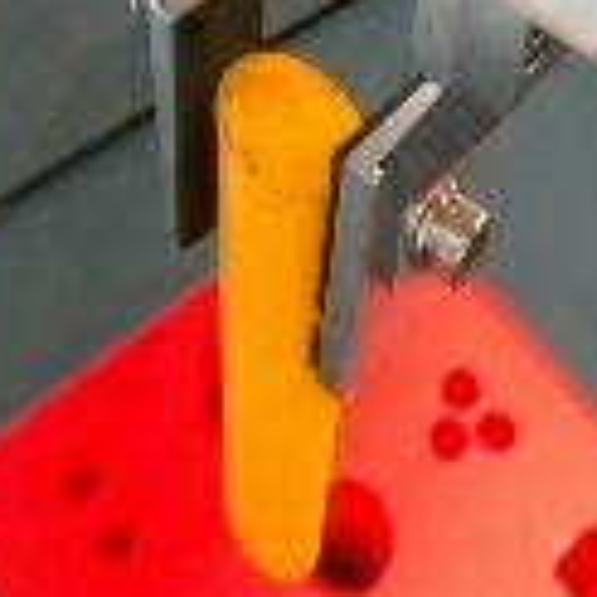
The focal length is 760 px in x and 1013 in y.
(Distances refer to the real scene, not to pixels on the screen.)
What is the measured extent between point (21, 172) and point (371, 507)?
0.24 m

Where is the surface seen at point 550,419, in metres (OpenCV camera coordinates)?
(0.103, 0.038, 0.321)

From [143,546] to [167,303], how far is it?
0.449ft

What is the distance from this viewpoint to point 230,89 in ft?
0.45

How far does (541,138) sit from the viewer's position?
485 millimetres

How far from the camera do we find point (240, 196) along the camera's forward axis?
13.3 cm

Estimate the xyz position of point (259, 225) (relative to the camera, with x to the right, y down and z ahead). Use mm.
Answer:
(-7, -9, 133)

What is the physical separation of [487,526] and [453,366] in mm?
57

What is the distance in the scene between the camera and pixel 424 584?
0.28 m

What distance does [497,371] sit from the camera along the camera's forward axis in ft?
1.08

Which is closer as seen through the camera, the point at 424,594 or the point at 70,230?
the point at 424,594

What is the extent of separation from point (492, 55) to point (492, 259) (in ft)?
1.10

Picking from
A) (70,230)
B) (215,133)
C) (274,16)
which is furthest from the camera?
(274,16)

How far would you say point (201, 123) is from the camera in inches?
5.80

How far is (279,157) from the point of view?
0.13m

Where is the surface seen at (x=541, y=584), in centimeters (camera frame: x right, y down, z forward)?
(9.0, 8.0, 28.3)

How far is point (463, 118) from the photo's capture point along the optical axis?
0.11 m

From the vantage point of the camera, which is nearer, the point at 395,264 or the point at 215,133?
the point at 395,264

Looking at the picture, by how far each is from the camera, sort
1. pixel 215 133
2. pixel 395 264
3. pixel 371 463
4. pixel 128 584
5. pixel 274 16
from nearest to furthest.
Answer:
1. pixel 395 264
2. pixel 215 133
3. pixel 128 584
4. pixel 371 463
5. pixel 274 16

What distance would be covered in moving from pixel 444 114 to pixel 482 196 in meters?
0.35

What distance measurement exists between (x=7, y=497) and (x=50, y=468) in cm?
1.9

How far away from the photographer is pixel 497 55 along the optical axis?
0.353ft
